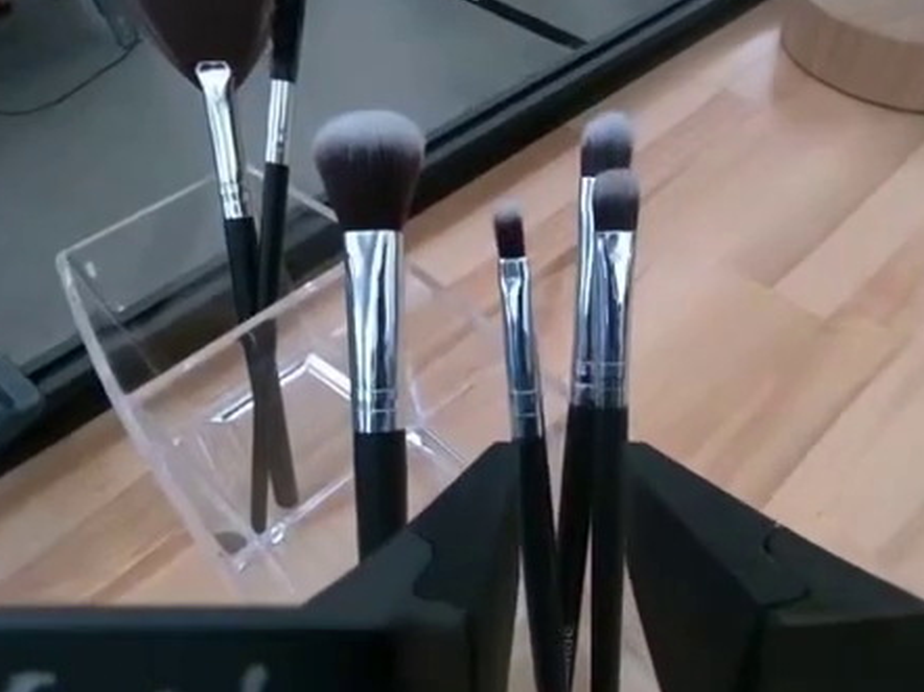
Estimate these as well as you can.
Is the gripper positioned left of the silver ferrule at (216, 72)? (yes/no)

no

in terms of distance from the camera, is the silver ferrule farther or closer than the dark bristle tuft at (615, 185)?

farther

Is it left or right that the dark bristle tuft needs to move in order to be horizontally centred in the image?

left

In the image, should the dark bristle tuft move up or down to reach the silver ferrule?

up

